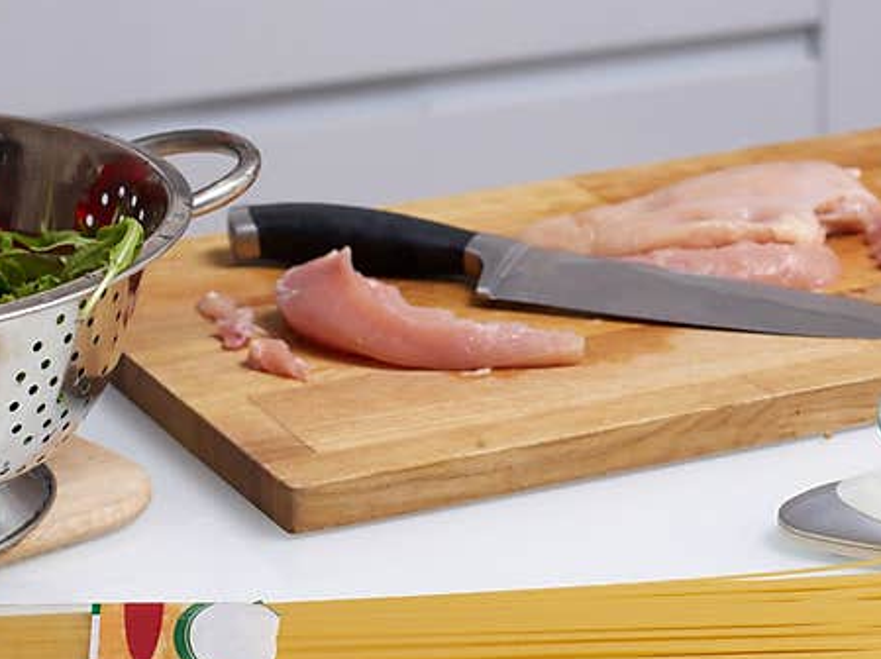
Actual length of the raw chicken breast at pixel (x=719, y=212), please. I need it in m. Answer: My estimate is 0.15 m.
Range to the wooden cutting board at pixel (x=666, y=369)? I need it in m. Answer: I'd say 1.30 m.
